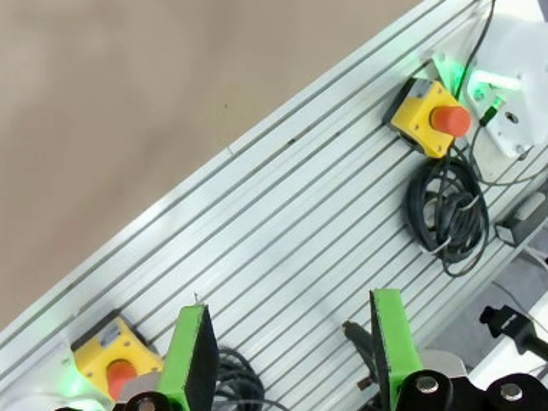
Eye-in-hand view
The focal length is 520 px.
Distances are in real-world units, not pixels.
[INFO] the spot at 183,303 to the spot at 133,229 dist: 11.6 cm.
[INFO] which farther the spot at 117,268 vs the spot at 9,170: The spot at 117,268.
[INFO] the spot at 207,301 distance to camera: 63.2 cm.
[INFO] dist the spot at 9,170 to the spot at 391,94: 47.2 cm.
